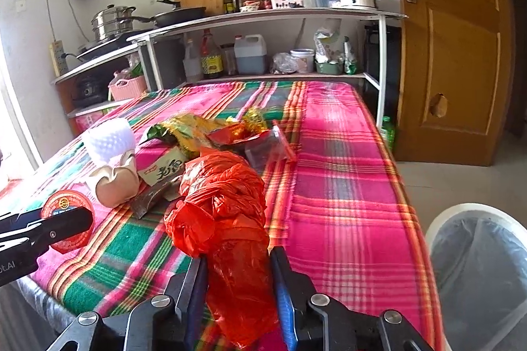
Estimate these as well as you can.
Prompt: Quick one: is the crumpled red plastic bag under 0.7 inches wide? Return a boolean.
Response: false

